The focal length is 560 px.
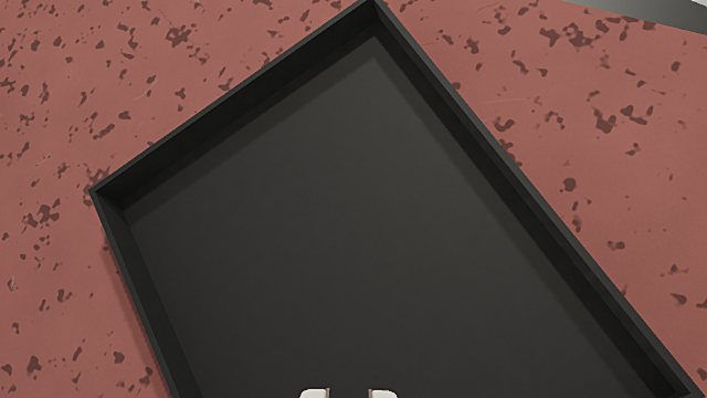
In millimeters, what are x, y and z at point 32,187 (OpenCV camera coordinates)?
(-163, -6, 285)

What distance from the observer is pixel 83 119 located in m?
0.289

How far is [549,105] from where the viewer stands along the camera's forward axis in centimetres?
22.5

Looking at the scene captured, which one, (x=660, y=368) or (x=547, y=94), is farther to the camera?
(x=547, y=94)

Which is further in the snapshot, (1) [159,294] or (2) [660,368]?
(1) [159,294]

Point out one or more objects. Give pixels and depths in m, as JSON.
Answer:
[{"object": "tray", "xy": [363, 243], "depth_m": 0.226}]

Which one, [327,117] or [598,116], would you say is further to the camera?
[327,117]

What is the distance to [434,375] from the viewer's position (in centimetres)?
20.4

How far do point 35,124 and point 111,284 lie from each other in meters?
0.106

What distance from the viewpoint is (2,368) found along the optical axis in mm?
258

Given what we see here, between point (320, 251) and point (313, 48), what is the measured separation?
90 millimetres

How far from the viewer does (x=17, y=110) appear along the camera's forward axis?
304mm

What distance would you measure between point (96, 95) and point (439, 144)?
7.16 inches

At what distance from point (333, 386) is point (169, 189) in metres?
0.117

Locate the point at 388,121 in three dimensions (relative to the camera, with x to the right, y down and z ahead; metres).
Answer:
(0.015, -0.033, 0.239)

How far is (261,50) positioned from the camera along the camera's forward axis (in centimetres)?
27.2

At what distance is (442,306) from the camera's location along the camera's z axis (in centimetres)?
21.0

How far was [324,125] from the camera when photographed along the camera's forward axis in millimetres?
247
